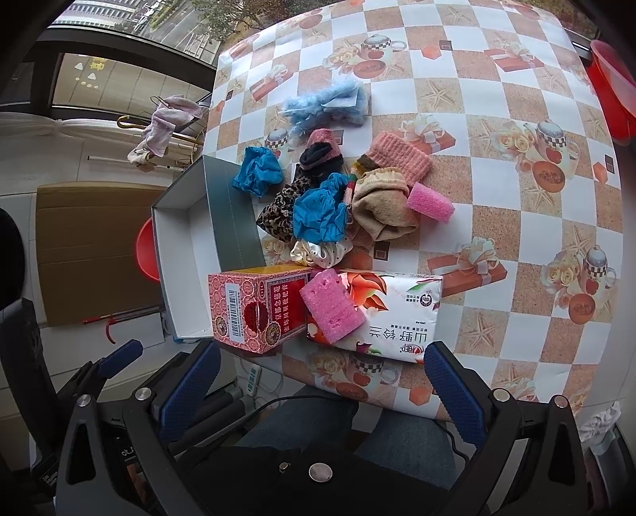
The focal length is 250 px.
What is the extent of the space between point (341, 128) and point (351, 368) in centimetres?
35.4

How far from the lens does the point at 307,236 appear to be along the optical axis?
0.285m

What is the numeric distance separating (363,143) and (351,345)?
26.4 cm

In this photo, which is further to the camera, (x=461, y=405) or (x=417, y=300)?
(x=417, y=300)

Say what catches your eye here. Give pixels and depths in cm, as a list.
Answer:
- pink roller (430, 203): 20.9 cm
- tissue pack (390, 314): 24.6 cm
- pink sponge (332, 306): 25.5 cm

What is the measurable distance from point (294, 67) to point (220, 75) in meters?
0.245

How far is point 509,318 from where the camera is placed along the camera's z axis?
0.235 m

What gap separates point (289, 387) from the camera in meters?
1.129

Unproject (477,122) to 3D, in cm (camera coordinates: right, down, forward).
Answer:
(20.1, -19.2, 22.3)

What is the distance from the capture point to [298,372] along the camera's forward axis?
38.4 cm

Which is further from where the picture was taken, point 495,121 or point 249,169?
point 249,169

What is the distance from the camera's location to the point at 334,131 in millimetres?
319

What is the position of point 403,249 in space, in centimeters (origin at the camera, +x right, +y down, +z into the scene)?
(10.4, -2.8, 29.6)

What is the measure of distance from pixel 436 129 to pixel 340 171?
0.148 m

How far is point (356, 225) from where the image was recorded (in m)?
0.301

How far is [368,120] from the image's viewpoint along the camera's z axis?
0.294 meters

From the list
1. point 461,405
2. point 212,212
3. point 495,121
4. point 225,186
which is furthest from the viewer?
point 225,186

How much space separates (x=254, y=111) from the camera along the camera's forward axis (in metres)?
0.384
